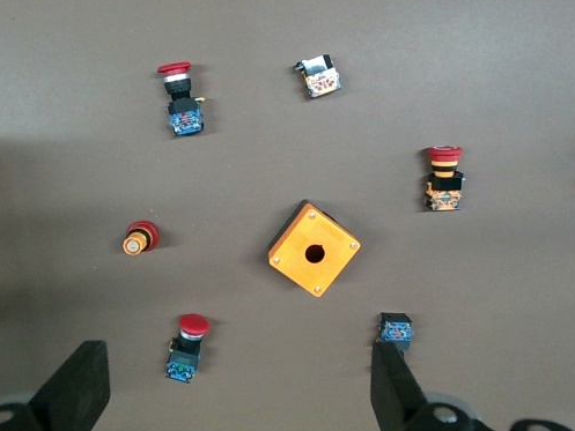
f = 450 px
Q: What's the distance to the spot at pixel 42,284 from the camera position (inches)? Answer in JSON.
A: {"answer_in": 21.4}
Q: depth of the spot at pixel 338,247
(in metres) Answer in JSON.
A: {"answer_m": 0.490}
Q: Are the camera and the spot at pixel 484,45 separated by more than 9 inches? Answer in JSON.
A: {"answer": true}
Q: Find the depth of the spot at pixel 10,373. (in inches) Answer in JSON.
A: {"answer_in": 22.2}
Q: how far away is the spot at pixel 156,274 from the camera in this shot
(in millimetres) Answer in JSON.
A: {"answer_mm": 549}
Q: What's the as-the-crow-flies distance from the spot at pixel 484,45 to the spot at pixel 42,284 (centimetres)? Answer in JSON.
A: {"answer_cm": 60.1}
